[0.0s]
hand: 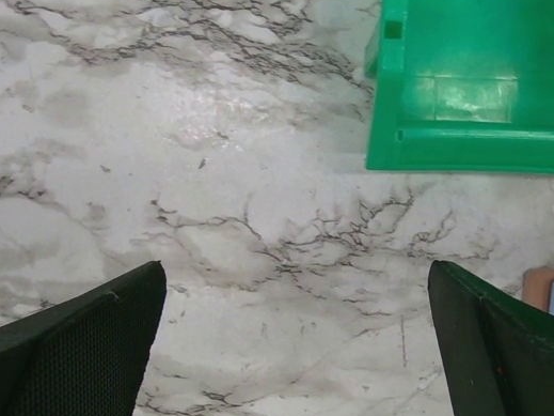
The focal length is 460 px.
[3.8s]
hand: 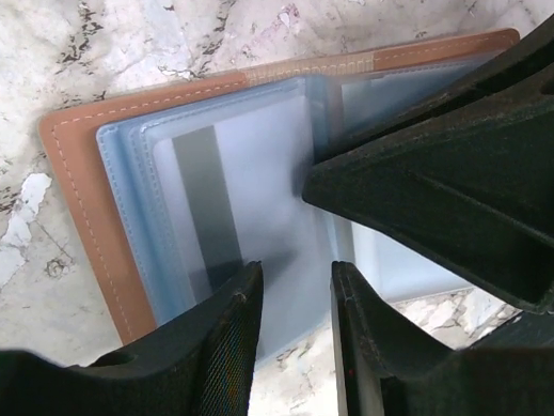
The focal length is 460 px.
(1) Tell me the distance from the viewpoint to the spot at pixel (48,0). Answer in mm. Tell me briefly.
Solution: Looks like 118 mm.
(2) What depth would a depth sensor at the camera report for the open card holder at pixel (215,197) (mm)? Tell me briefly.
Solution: 141 mm.
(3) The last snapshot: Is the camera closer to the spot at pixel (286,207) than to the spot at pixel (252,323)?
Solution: No.
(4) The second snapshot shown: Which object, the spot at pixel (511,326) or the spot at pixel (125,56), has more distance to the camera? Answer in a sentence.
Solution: It would be the spot at pixel (511,326).
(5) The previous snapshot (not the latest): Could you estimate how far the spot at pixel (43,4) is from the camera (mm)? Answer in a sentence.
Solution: The camera is 264 mm from the spot at pixel (43,4).
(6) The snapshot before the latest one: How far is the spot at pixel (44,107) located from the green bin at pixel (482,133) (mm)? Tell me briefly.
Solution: Straight line: 234 mm.
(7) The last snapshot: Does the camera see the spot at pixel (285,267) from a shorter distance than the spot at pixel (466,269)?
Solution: No.
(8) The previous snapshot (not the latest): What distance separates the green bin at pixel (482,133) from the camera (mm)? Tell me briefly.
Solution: Roughly 205 mm.
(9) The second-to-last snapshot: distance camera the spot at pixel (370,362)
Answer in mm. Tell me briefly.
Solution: About 272 mm from the camera.
